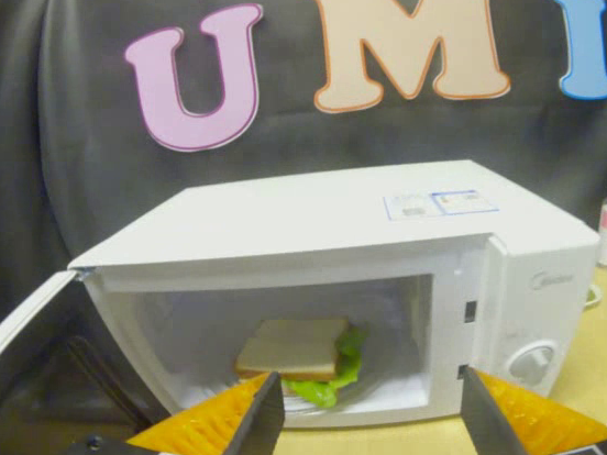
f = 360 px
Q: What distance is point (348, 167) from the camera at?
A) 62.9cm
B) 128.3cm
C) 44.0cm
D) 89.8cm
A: A
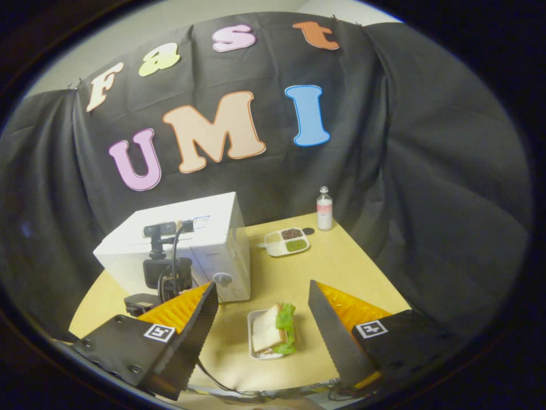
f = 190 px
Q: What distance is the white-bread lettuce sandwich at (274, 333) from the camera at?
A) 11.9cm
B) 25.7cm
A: B
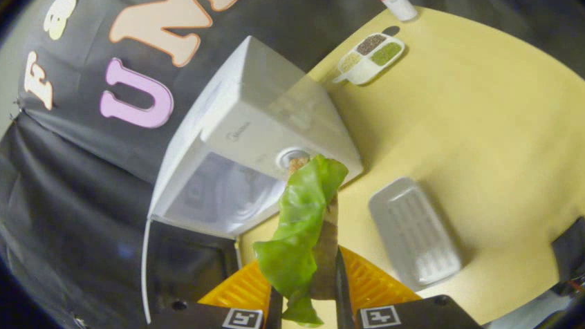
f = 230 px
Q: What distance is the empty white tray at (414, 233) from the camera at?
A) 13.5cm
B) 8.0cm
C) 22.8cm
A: C
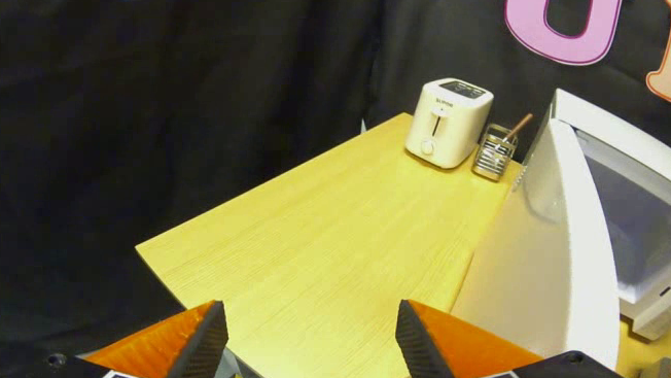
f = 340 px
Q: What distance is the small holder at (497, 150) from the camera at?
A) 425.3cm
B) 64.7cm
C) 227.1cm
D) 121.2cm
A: B
